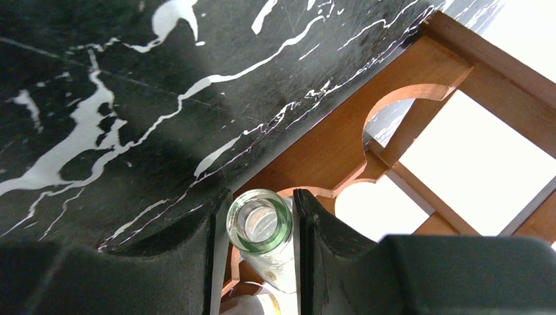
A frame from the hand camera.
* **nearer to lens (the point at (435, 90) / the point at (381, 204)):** The point at (435, 90).
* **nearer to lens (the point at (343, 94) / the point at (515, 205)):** The point at (343, 94).
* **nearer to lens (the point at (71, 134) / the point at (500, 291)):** The point at (500, 291).
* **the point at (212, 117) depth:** 10.4 centimetres.
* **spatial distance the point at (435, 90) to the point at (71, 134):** 18.3 centimetres.
